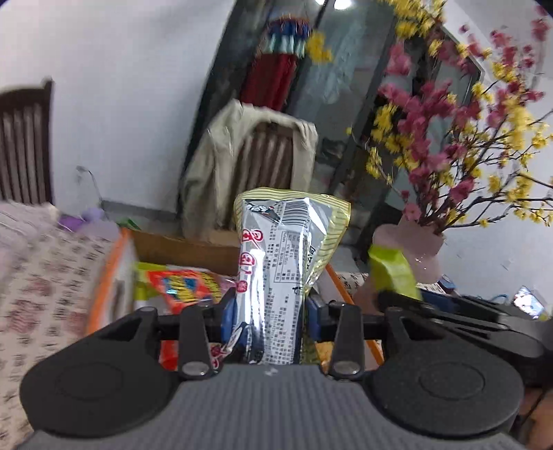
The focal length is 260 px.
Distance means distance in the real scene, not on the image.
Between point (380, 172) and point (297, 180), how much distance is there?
2.264 ft

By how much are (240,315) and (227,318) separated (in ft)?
0.035

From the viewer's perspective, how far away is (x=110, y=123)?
1225mm

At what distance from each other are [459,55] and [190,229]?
45.23 inches

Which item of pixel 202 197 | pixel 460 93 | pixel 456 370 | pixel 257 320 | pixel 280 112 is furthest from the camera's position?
pixel 460 93

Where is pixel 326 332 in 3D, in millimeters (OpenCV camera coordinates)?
(23, 43, 100)

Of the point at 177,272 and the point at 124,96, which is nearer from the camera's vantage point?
the point at 177,272

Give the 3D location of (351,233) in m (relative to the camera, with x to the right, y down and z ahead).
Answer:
(0.843, 0.044, 2.672)

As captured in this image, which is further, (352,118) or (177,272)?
(352,118)

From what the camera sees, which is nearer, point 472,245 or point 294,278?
point 294,278

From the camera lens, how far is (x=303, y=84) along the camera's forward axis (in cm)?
153.1

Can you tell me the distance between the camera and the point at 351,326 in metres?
0.082

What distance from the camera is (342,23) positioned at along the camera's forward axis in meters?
1.567

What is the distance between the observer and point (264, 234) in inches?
5.53

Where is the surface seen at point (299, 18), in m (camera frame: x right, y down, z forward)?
(0.122, -0.951, 0.878)

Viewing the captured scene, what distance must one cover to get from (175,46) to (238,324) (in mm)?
1615

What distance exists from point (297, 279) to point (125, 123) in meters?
1.587

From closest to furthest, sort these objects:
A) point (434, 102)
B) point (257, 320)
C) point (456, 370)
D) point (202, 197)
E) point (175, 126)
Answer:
point (456, 370) < point (257, 320) < point (434, 102) < point (202, 197) < point (175, 126)

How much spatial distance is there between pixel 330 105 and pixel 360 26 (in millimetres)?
830

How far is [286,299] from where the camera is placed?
12.1cm

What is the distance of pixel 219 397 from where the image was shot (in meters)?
0.048

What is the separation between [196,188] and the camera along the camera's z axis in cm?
102.5

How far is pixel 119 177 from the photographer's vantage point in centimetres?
141.6
